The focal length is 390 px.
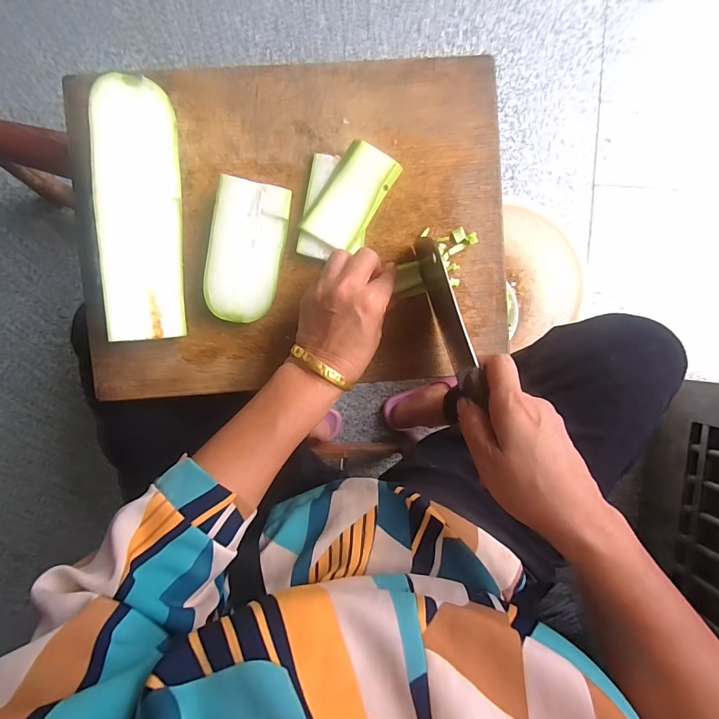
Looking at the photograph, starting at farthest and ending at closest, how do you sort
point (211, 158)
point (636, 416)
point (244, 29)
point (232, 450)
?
point (244, 29)
point (636, 416)
point (211, 158)
point (232, 450)

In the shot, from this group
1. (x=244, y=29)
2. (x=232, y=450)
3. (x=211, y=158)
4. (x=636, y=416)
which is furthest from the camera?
(x=244, y=29)

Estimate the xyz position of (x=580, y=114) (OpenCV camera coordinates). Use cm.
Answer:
(43.4, -48.1, 75.7)

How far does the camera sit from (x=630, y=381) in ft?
1.286

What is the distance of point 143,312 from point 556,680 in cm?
35.8

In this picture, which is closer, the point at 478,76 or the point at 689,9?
the point at 478,76

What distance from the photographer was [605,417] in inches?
15.51

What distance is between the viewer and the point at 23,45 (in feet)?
2.460

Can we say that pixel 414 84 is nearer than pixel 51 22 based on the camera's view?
Yes

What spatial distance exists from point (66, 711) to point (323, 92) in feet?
1.477

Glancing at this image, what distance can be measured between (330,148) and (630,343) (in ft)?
1.172

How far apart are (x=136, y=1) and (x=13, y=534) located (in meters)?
1.055

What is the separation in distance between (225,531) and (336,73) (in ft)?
1.312

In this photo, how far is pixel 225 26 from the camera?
0.743 m

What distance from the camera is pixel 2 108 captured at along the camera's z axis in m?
0.752

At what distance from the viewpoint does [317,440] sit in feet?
2.281

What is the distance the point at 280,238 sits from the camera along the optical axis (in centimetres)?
34.1

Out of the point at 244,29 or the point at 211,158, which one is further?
the point at 244,29

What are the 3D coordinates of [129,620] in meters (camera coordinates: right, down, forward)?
(-0.127, 0.144, 0.213)

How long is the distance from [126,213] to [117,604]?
10.96 inches

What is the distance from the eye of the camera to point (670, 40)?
0.754 metres

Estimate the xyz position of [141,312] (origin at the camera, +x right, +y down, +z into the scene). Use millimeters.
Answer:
(-182, -39, 321)

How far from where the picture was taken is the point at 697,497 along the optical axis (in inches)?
26.25
